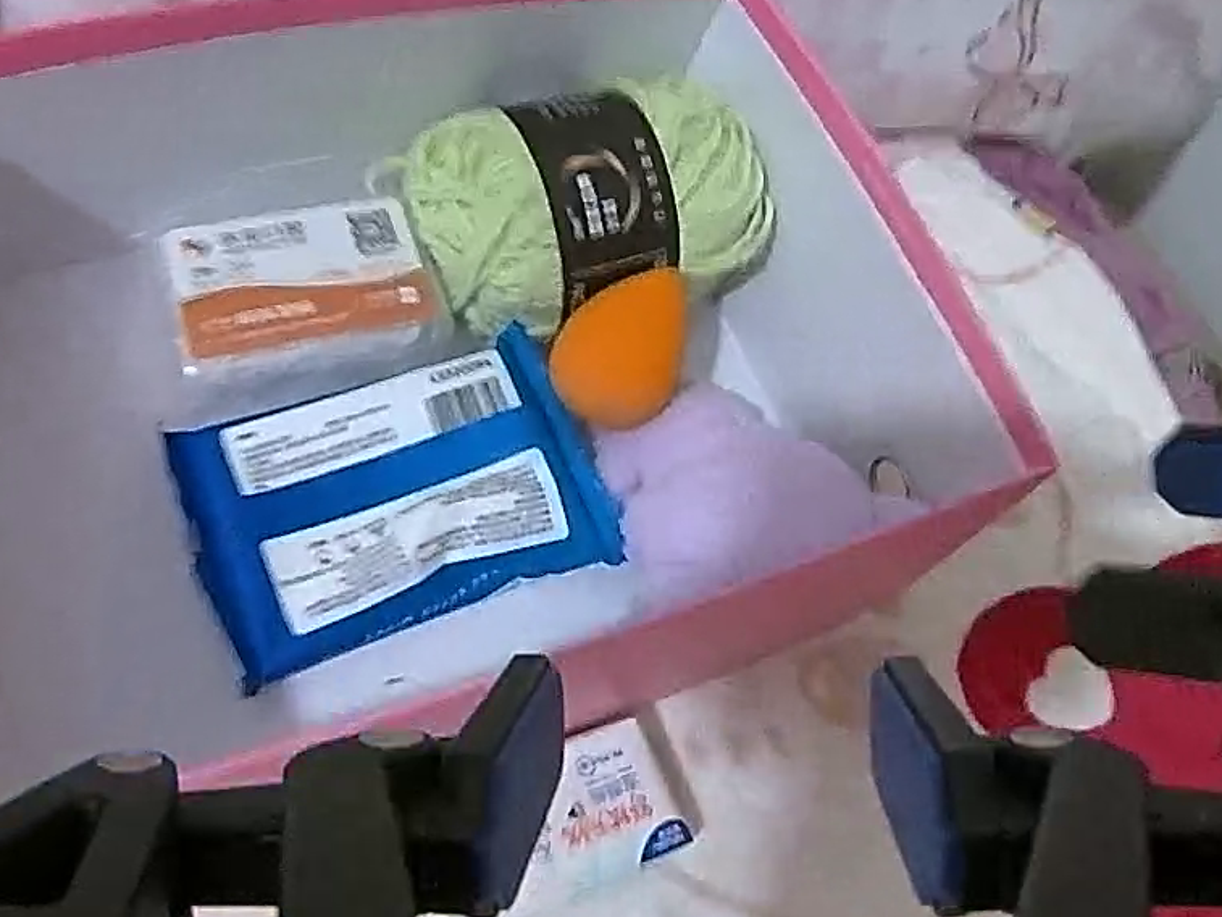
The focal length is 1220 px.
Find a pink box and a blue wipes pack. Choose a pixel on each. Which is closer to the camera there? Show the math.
Pink box: pixel (16, 168), depth ≈ 30.6 cm
Blue wipes pack: pixel (349, 519), depth ≈ 34.2 cm
Compare the depths: 30.6 < 34.2
Answer: pink box
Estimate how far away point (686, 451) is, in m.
0.39
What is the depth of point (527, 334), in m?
0.39
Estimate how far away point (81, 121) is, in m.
0.30
